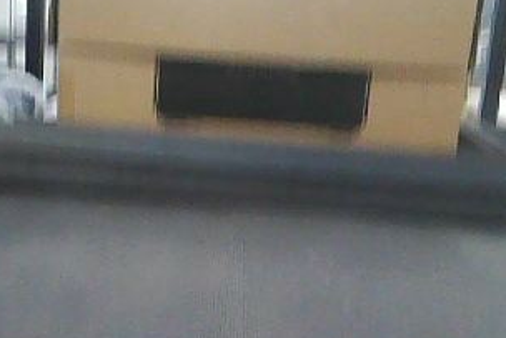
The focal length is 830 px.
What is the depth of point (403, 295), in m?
0.693
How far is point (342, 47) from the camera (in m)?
0.909
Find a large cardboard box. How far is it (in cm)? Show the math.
Position in the image: (390, 17)
Opposite edges: (59, 33), (472, 52)
Span in pixels = √((472 − 59)² + (52 − 33)²) = 413 px
True span ≈ 46.3 cm
Distance = focal length × true span / span in pixels = 830 × 46.3 / 413 = 93.0 cm
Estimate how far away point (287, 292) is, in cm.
68.3
